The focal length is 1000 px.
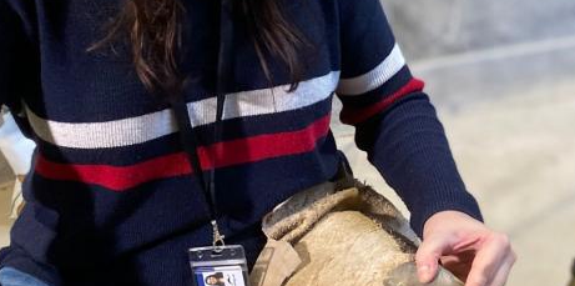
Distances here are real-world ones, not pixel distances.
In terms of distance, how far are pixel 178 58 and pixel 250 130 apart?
4.8 inches

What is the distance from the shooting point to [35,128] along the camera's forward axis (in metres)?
1.09

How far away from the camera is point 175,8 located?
1.04 meters

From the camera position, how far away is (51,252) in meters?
1.15

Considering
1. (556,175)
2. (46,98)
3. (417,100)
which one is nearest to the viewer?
(46,98)

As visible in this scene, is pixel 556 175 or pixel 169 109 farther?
pixel 556 175

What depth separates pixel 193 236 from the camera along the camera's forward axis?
113cm

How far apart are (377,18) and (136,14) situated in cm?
36

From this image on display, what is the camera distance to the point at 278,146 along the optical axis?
114 cm

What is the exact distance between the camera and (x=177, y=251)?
1.12 meters

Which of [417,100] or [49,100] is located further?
[417,100]

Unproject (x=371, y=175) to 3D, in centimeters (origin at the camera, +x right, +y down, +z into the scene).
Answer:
(11, 4, 130)

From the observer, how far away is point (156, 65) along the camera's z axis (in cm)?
104

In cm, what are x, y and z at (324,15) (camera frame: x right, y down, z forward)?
(4, -15, 118)

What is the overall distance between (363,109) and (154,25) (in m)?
0.36

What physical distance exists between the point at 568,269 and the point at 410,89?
1.22 m

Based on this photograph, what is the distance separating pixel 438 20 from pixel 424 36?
2.6 inches

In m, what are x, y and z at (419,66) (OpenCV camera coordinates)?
(0.43, -0.24, 3.21)

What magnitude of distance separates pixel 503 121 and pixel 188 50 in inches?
88.4

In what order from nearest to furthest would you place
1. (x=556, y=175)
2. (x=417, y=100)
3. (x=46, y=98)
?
(x=46, y=98) < (x=417, y=100) < (x=556, y=175)

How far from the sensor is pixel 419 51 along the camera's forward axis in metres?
3.21

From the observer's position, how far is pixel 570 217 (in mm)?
2561
